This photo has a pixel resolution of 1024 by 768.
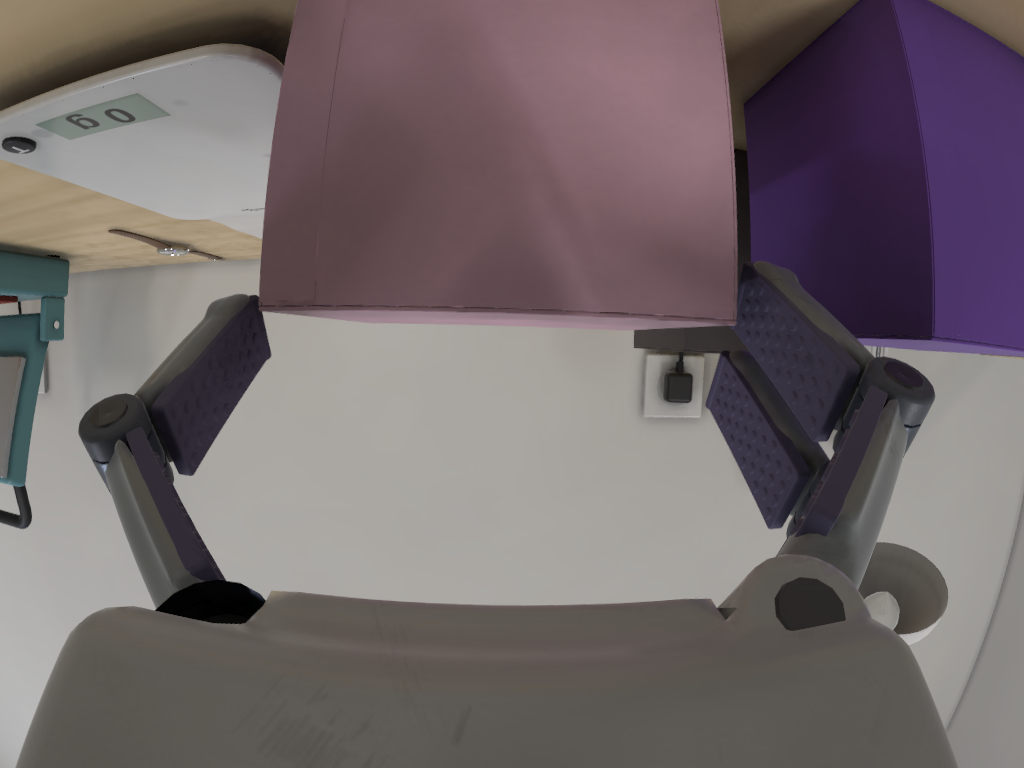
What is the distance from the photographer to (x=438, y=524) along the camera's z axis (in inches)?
27.52

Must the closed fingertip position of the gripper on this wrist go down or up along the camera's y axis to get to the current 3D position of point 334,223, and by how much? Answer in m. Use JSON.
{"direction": "up", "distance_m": 0.018}

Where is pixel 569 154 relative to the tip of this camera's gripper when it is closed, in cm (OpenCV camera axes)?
(1.6, -3.2, -3.0)

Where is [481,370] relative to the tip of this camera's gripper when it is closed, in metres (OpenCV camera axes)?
(-0.035, -0.003, 0.553)

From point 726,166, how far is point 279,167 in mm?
95

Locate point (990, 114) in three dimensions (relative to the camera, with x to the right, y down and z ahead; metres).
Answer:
(0.135, -0.076, 0.090)

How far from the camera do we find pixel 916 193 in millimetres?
96

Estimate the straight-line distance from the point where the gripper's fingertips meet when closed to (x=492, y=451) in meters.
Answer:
0.57

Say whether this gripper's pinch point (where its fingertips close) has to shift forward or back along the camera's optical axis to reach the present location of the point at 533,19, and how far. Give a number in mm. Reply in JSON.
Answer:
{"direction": "back", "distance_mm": 34}

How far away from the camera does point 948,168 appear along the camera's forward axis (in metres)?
0.09

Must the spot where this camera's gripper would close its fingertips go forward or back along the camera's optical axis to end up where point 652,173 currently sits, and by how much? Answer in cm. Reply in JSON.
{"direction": "back", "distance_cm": 3.0}

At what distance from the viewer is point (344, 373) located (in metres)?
0.68

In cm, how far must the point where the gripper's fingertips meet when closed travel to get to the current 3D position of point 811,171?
11.6

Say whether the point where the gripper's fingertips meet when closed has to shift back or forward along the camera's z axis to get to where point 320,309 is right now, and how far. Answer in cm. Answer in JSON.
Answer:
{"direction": "back", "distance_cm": 2.9}

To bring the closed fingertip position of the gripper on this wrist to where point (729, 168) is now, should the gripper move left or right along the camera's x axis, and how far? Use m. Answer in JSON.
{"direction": "right", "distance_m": 0.051}

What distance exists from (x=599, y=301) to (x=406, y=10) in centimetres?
7.8

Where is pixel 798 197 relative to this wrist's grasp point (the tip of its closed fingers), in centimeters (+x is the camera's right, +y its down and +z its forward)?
(10.1, -4.9, 2.3)

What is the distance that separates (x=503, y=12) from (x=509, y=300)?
66mm

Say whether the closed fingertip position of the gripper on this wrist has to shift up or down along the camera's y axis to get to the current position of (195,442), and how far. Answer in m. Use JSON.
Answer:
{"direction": "down", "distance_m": 0.026}

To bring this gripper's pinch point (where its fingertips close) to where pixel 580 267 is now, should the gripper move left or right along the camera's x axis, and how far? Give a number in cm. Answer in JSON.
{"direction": "right", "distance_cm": 1.8}
